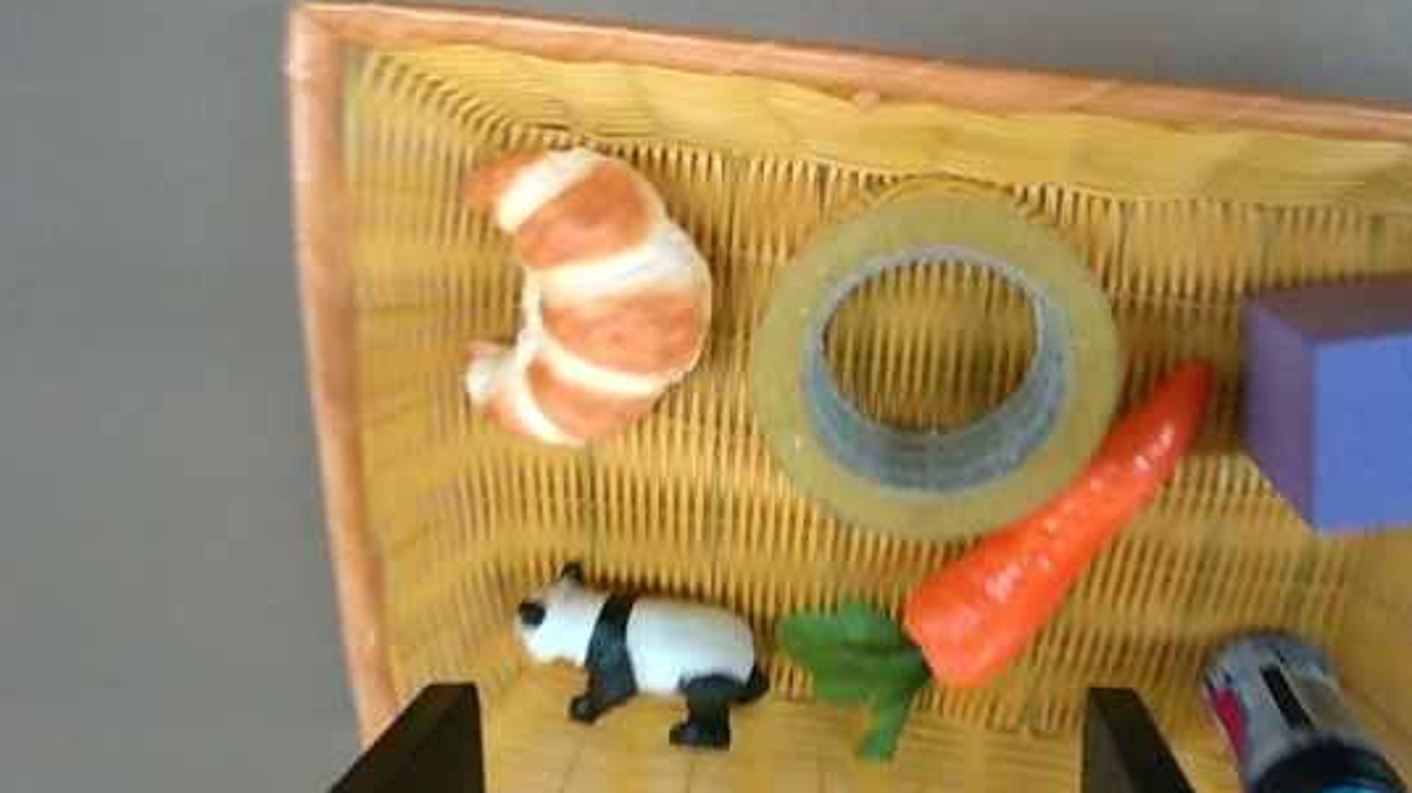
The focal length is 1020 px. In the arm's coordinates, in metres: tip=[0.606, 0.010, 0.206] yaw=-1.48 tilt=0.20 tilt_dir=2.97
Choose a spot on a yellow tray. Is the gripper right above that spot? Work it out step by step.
Yellow tray: at (1197, 198)
Going straight down, the gripper lands at: (846, 373)
Offset right in the picture ≈ 0.118 m
Offset up in the picture ≈ 0.062 m
Picture right, in the arm's axes = (cos(yaw), sin(yaw)) = (cos(-1.48), sin(-1.48)) = (0.091, -0.996)
Picture up, in the arm's axes = (-sin(yaw), cos(yaw)) = (0.996, 0.091)
Move = offset right × picture right + offset up × picture up = 0.118 × (0.091, -0.996) + 0.062 × (0.996, 0.091) = (0.072, -0.112) m
Goal = tip + move = (0.606, 0.010) + (0.072, -0.112) = (0.678, -0.102) m
Length of the move = √(0.072² + (-0.112)²) = 0.133 m
Lined up (within 0.02 m)? 0.133 ≥ 0.02, so no
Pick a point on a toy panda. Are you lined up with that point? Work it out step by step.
Toy panda: at (688, 652)
Going straight down, the gripper lands at: (846, 373)
Offset right in the picture ≈ -0.057 m
Offset up in the picture ≈ -0.095 m
Picture right, in the arm's axes = (cos(yaw), sin(yaw)) = (cos(-1.48), sin(-1.48)) = (0.091, -0.996)
Picture up, in the arm's axes = (-sin(yaw), cos(yaw)) = (0.996, 0.091)
Move = offset right × picture right + offset up × picture up = -0.057 × (0.091, -0.996) + (-0.095) × (0.996, 0.091) = (-0.100, 0.048) m
Goal = tip + move = (0.606, 0.010) + (-0.100, 0.048) = (0.506, 0.058) m
Length of the move = √((-0.100)² + 0.048²) = 0.111 m
Lined up (within 0.02 m)? 0.111 ≥ 0.02, so no
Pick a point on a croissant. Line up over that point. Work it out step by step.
Croissant: at (617, 291)
Going straight down, the gripper lands at: (846, 373)
Offset right in the picture ≈ -0.065 m
Offset up in the picture ≈ 0.042 m
Picture right, in the arm's axes = (cos(yaw), sin(yaw)) = (cos(-1.48), sin(-1.48)) = (0.091, -0.996)
Picture up, in the arm's axes = (-sin(yaw), cos(yaw)) = (0.996, 0.091)
Move = offset right × picture right + offset up × picture up = -0.065 × (0.091, -0.996) + 0.042 × (0.996, 0.091) = (0.036, 0.069) m
Goal = tip + move = (0.606, 0.010) + (0.036, 0.069) = (0.642, 0.079) m
Length of the move = √(0.036² + 0.069²) = 0.078 m
Lined up to begin with (within 0.02 m)? 0.078 ≥ 0.02, so no
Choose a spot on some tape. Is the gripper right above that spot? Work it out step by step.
Tape: at (910, 483)
Going straight down, the gripper lands at: (846, 373)
Offset right in the picture ≈ 0.023 m
Offset up in the picture ≈ -0.025 m
Picture right, in the arm's axes = (cos(yaw), sin(yaw)) = (cos(-1.48), sin(-1.48)) = (0.091, -0.996)
Picture up, in the arm's axes = (-sin(yaw), cos(yaw)) = (0.996, 0.091)
Move = offset right × picture right + offset up × picture up = 0.023 × (0.091, -0.996) + (-0.025) × (0.996, 0.091) = (-0.023, -0.025) m
Goal = tip + move = (0.606, 0.010) + (-0.023, -0.025) = (0.583, -0.015) m
Length of the move = √((-0.023)² + (-0.025)²) = 0.034 m
Lined up (within 0.02 m)? 0.034 ≥ 0.02, so no
